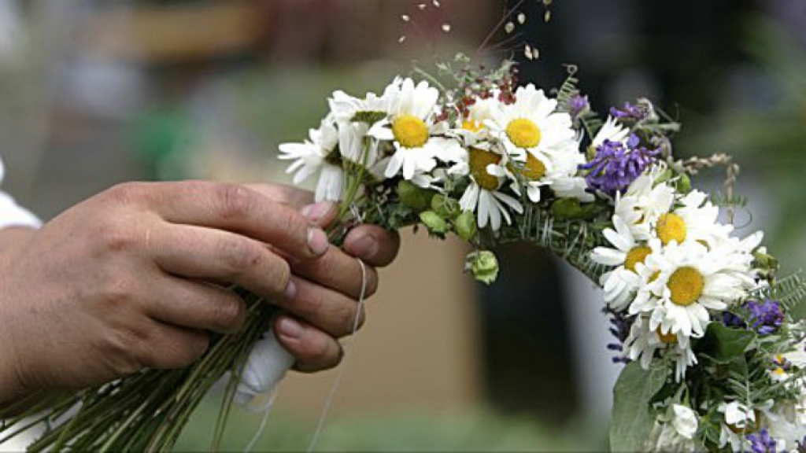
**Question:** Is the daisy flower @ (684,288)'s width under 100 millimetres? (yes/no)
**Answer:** Yes.

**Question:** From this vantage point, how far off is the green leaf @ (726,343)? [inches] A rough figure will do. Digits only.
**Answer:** 33

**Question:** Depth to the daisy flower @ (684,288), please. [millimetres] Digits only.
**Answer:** 824

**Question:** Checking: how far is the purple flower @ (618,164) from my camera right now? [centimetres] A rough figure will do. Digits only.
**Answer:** 85

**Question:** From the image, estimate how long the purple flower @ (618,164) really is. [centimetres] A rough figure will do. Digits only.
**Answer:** 4

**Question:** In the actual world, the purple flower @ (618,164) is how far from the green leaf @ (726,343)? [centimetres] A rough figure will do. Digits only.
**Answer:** 9

